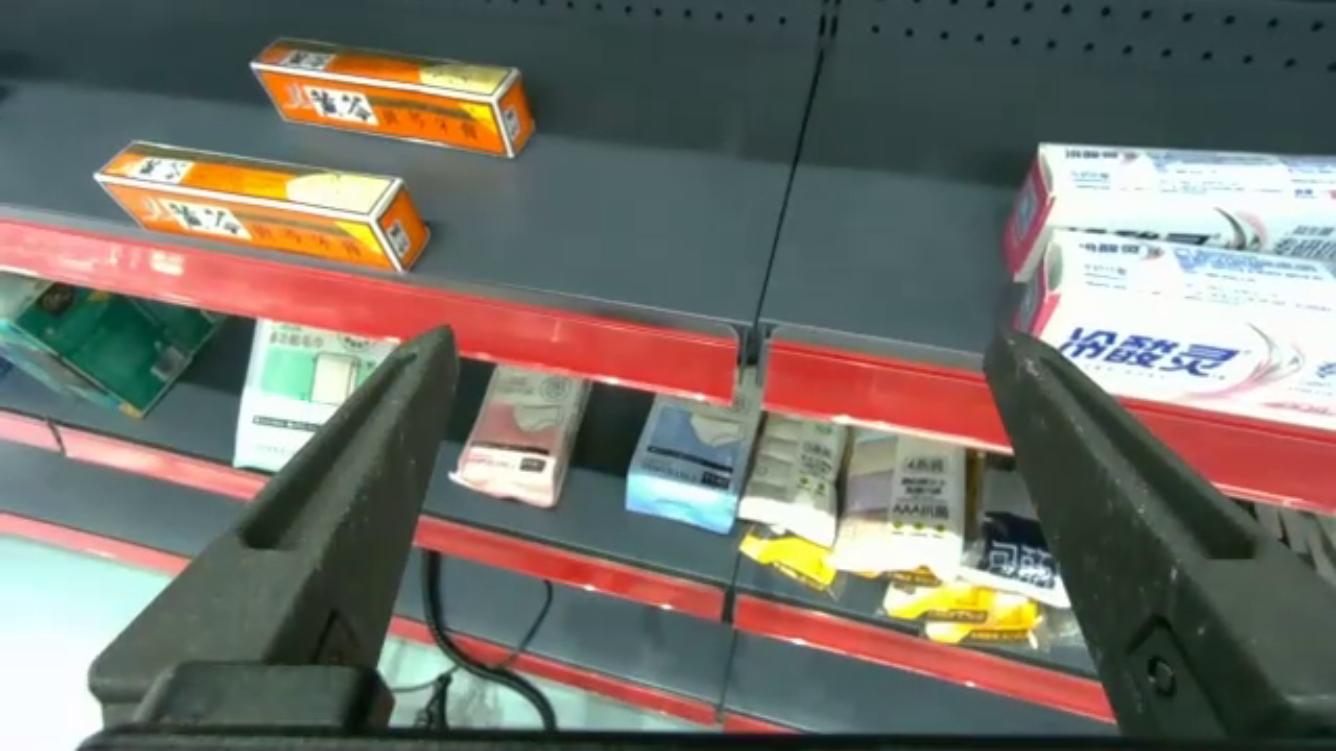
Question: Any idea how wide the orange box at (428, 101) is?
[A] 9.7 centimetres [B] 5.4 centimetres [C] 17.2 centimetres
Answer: [B]

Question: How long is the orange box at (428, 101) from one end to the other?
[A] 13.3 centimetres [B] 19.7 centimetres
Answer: [B]

